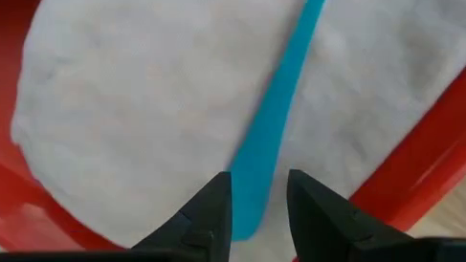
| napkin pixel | (156,100) |
